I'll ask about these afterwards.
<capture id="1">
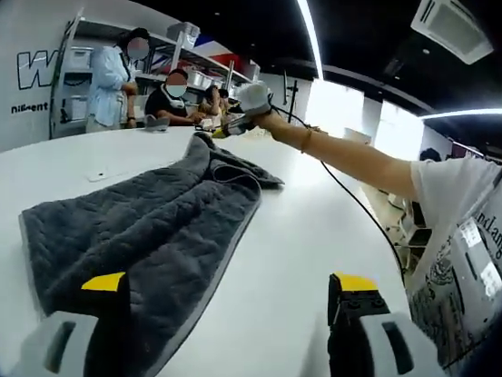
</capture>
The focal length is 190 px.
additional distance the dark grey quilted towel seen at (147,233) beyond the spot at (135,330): 78 mm
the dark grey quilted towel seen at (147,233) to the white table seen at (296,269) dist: 176 mm
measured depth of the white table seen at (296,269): 216 mm
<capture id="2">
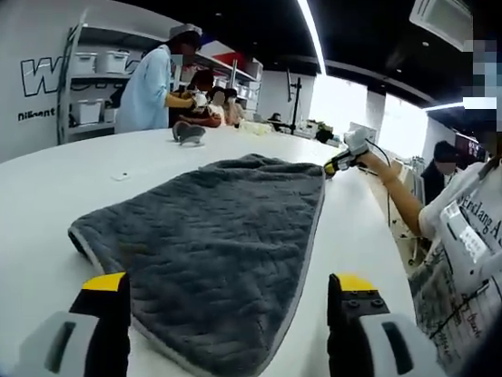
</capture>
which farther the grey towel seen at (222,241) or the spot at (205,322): the grey towel seen at (222,241)
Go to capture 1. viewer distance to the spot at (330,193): 542 mm
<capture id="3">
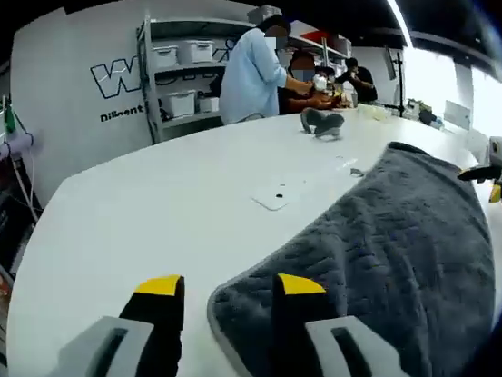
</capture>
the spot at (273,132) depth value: 652 mm
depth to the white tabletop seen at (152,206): 290 mm
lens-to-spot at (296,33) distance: 3023 mm
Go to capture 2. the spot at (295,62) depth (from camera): 4865 mm
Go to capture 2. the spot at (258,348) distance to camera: 108 mm
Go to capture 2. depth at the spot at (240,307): 145 mm
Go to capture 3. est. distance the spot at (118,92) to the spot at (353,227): 2419 mm
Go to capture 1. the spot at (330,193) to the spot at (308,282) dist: 396 mm
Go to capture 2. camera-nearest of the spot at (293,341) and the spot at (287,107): the spot at (293,341)
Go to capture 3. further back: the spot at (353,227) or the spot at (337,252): the spot at (353,227)
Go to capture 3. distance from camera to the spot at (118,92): 1588 mm
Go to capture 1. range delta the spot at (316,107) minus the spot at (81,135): 4818 mm
